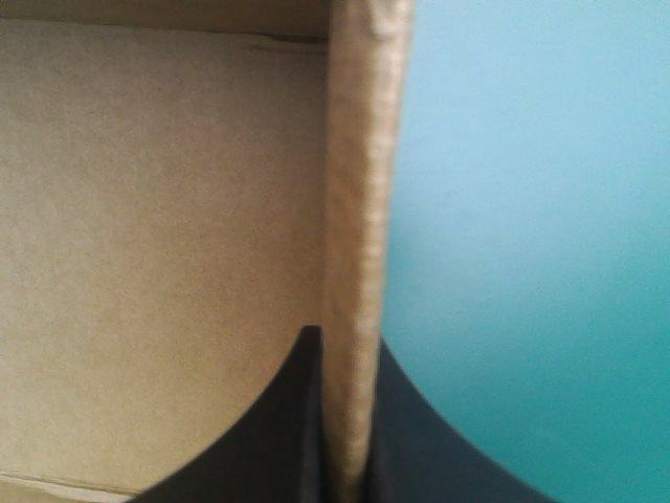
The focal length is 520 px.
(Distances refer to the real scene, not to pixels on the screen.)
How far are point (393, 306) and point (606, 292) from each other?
0.095 m

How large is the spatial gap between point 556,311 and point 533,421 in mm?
52

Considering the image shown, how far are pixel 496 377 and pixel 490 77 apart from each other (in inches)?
5.20

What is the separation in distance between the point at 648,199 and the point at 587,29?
0.077m

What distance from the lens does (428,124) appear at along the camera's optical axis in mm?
221

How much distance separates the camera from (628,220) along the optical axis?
8.95 inches

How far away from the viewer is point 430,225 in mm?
226

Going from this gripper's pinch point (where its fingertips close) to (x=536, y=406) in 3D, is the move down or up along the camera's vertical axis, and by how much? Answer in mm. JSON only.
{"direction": "down", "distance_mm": 49}

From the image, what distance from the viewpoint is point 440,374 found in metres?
0.234

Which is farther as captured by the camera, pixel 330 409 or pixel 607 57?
pixel 607 57

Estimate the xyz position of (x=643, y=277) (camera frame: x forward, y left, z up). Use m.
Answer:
(0.230, -0.137, -0.022)

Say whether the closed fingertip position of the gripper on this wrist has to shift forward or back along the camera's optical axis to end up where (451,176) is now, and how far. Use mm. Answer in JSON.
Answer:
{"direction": "forward", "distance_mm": 102}

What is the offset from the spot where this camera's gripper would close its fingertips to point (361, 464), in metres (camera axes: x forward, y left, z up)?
(-0.042, -0.003, -0.005)

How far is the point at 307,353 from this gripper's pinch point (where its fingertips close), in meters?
0.023

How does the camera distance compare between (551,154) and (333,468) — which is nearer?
(333,468)

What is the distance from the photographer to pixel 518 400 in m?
0.236

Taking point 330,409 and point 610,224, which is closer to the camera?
point 330,409

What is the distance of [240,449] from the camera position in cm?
7.1

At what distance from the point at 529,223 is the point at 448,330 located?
2.32 inches

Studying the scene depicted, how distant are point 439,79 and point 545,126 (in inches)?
1.97

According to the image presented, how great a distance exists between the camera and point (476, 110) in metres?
0.221

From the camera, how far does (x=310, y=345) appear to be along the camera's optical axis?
0.347 feet

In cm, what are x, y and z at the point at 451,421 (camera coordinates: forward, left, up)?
(23.7, -5.4, -8.8)

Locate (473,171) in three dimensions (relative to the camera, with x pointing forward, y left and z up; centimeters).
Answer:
(22.4, -6.0, 2.4)

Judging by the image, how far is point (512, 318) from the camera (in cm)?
23.2
